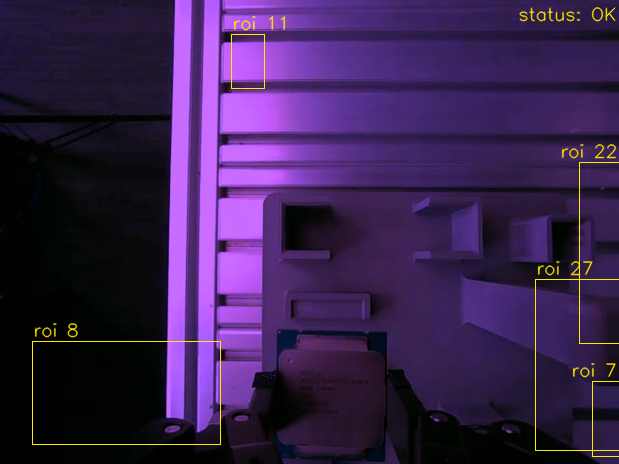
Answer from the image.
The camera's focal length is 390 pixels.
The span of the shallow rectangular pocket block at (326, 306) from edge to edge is 19 mm.
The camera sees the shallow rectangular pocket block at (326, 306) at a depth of 264 mm.
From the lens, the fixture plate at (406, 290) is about 272 mm away.
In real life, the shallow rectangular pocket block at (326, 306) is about 58 mm long.
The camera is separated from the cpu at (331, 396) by 151 mm.
